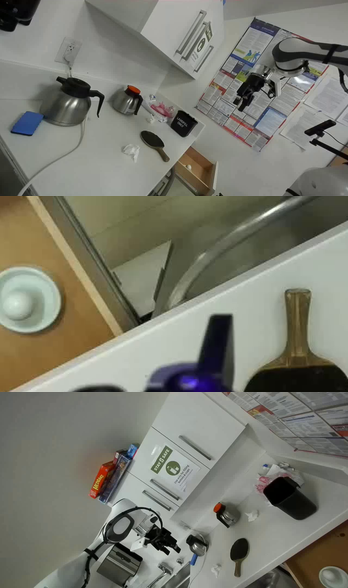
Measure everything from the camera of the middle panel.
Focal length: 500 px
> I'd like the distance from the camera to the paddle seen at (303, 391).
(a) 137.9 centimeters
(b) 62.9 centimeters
b
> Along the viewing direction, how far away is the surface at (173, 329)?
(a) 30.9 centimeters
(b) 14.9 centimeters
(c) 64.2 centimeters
c
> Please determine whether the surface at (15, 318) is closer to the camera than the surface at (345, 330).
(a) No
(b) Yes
a
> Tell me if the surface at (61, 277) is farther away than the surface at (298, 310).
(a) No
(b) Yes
b
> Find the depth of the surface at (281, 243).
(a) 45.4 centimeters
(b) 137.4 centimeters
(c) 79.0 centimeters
c
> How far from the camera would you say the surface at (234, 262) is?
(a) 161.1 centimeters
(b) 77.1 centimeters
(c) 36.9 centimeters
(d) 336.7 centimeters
b
